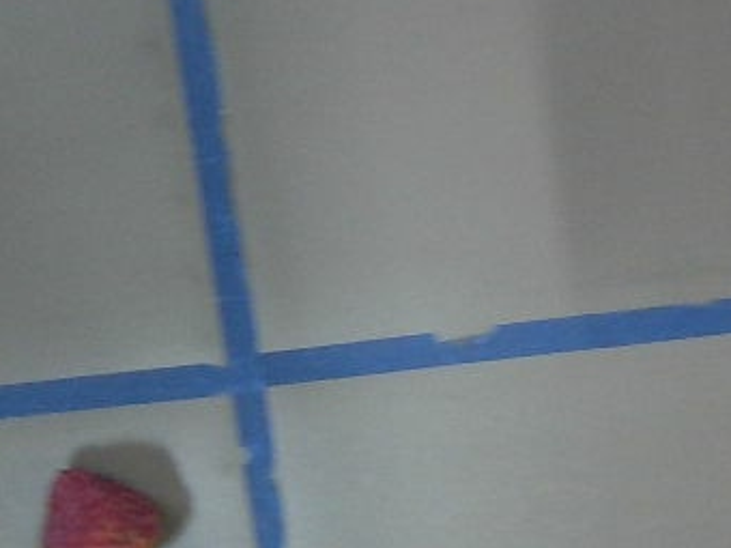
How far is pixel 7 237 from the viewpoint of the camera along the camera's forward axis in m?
0.28

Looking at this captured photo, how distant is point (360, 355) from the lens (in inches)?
10.97

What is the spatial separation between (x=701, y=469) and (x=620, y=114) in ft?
0.33

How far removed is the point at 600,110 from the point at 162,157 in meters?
0.12

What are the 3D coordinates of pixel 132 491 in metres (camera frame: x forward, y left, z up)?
(0.294, 0.068, -0.064)

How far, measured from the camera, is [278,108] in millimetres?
267

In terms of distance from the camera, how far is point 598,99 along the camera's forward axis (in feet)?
0.84

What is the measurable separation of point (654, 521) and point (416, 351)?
84 millimetres

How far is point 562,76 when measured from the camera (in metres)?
0.26

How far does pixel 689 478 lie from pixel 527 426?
4.8 centimetres

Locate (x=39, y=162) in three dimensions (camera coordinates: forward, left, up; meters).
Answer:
(0.278, 0.088, 0.030)

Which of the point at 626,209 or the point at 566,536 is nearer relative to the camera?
the point at 626,209

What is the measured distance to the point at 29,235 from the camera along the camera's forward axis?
0.28 metres

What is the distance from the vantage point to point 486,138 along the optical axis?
0.26 metres

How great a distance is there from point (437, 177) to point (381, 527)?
0.339 feet

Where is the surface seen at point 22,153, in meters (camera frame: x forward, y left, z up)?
(0.278, 0.093, 0.033)

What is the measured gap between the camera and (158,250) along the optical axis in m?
0.28

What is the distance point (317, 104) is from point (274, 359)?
7.2 cm

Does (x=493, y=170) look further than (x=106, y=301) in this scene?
No

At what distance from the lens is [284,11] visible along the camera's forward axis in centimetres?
26.2
